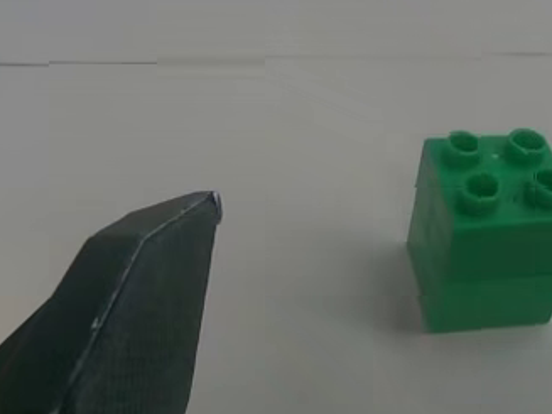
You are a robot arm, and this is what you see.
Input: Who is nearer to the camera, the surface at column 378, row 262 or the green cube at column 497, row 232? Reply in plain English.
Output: Between the green cube at column 497, row 232 and the surface at column 378, row 262, the nearer to the camera turns out to be the green cube at column 497, row 232.
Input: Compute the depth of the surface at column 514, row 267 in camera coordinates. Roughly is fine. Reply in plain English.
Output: The distance between the lens and the surface at column 514, row 267 is 14 cm.
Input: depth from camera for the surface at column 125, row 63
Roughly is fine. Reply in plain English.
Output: From where the picture was taken, the surface at column 125, row 63 is about 23 cm away.
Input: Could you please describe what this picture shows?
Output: A green toy building block sits on a pale surface at the right, with a dark gripper finger reaching in from the lower left.
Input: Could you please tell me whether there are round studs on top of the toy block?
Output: Yes, there are.
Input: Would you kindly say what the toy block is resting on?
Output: The toy block is on a pale, light grey surface.
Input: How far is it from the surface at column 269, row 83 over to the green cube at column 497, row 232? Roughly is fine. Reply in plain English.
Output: The distance separating the surface at column 269, row 83 and the green cube at column 497, row 232 is roughly 11 cm.
